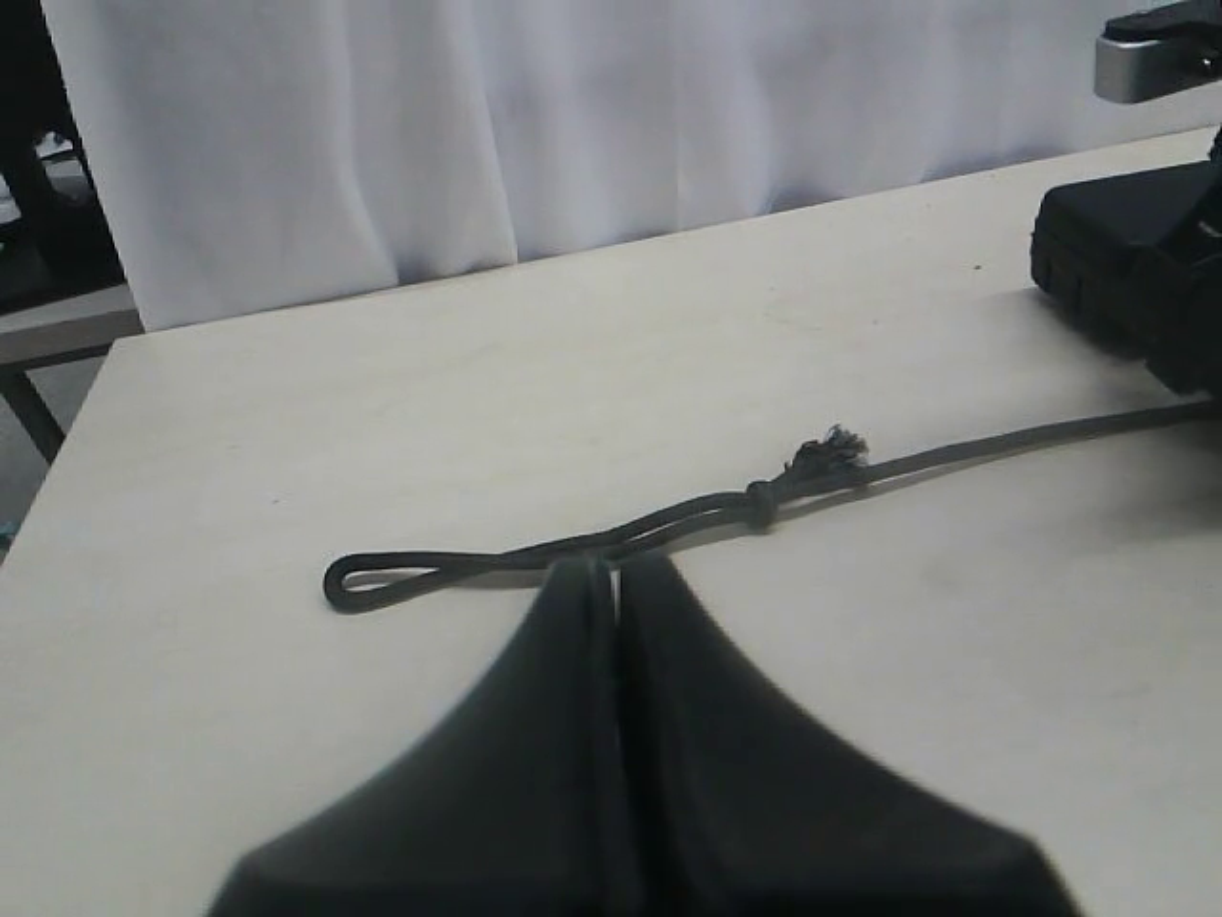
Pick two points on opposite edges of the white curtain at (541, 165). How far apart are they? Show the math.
Actual span ≈ 65.1 cm
Edge pixels: (90, 165), (1003, 165)
Span in the image = 1003 - 90 = 913 px
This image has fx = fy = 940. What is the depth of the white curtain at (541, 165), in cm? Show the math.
Distance = focal length × actual span / span in the image = 940 × 65.1 / 913 = 67.0 cm
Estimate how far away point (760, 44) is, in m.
0.655
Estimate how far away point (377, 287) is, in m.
0.677
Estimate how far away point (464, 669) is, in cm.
36.2
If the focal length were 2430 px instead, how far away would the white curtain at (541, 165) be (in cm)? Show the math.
Distance = focal length × actual span / span in the image = 2430 × 65.1 / 913 = 173.3 cm
